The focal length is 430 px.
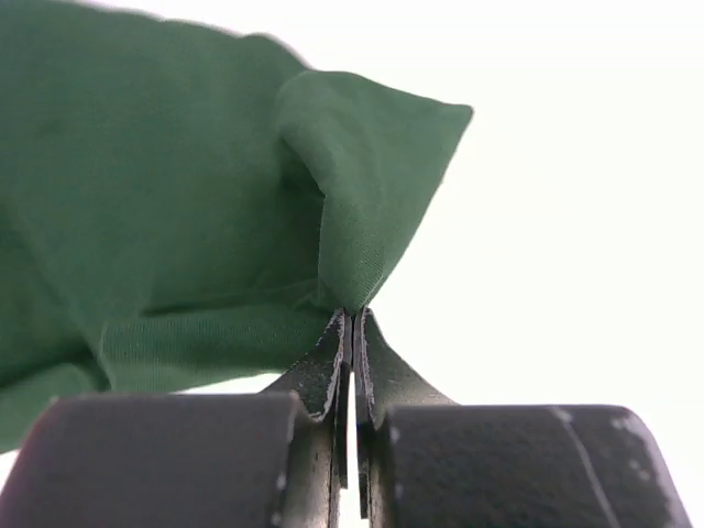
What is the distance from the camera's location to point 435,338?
312mm

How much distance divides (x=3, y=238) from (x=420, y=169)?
0.195 metres

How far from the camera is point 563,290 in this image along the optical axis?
356 mm

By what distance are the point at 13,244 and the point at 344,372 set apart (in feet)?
0.611

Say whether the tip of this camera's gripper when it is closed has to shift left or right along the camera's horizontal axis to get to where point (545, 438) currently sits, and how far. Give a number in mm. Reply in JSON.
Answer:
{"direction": "right", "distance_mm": 16}

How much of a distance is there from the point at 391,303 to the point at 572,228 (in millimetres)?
178

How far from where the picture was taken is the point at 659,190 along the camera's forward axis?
399 millimetres

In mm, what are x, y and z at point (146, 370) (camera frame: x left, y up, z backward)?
(85, -42, -172)

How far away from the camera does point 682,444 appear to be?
0.410 m

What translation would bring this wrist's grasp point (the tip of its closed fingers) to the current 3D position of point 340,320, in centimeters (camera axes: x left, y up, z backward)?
(0.4, 0.2, 1.6)

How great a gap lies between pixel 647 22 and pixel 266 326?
0.450 meters

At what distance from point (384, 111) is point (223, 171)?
3.30 inches

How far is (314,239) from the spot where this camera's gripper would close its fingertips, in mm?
66

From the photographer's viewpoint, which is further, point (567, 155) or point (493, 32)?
point (567, 155)

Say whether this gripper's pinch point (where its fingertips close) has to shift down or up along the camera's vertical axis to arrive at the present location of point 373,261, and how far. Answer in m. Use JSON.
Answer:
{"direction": "up", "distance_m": 0.020}

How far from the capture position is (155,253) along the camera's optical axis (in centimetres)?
19.6

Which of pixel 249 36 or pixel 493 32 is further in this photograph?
pixel 493 32

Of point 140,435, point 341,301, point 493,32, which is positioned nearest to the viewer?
point 140,435

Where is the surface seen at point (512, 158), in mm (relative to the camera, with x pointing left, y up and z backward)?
(-121, 84, -337)

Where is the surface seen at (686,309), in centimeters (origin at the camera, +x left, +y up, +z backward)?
(-31.9, -4.2, -41.2)

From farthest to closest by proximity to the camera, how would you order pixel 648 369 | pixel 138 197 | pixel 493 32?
pixel 648 369, pixel 493 32, pixel 138 197

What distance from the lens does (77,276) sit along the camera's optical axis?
0.195 meters

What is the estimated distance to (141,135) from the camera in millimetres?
208

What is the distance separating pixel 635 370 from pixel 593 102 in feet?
0.792

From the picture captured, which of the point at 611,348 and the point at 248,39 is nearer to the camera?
the point at 248,39

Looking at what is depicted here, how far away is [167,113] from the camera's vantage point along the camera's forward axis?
0.211 meters

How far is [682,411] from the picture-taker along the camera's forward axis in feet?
1.346
